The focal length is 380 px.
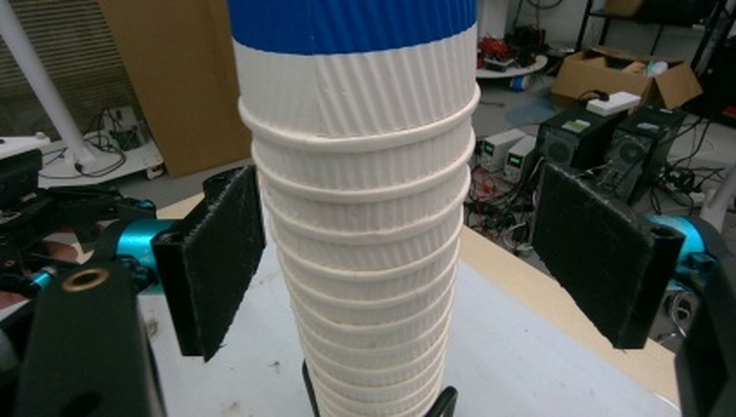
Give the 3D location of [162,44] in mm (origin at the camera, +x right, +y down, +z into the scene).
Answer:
(-882, -701, 1608)

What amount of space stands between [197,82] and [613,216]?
195.6cm

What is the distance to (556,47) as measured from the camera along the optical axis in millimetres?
2833

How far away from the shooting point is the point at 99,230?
339 millimetres

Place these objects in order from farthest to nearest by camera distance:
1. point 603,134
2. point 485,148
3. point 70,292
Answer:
1. point 485,148
2. point 603,134
3. point 70,292

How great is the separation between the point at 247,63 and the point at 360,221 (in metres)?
0.053

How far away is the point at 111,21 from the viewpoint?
4.903ft

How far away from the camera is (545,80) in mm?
2769

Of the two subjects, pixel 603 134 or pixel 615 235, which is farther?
pixel 603 134

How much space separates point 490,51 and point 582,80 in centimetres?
70.3

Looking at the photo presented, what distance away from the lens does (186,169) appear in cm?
192.5

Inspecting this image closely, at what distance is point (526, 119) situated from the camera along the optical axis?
2262mm

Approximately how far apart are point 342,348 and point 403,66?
4.40 inches

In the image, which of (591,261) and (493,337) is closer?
(591,261)

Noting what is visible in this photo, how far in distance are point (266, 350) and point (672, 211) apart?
177.5cm

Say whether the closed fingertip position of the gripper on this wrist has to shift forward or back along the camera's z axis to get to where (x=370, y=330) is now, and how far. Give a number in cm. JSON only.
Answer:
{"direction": "forward", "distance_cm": 3.1}

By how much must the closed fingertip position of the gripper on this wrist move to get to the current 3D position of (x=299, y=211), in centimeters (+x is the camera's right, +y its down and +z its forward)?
(-2.9, -0.6, 0.1)

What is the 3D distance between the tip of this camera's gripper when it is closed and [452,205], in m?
0.024

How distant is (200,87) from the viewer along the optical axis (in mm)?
1760

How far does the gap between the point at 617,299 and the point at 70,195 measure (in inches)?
15.47

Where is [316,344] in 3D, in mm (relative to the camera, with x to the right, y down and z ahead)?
(-22, 59, 163)

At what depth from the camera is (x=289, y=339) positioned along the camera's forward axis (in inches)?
15.47

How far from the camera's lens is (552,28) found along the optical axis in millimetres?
2891

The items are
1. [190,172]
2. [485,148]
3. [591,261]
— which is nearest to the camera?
[591,261]

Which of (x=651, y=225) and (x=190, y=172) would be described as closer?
(x=651, y=225)

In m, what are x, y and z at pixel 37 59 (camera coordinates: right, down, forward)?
(-1.429, -0.638, 1.622)

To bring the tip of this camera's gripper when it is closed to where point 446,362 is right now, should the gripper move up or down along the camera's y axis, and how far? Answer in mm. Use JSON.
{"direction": "down", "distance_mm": 143}
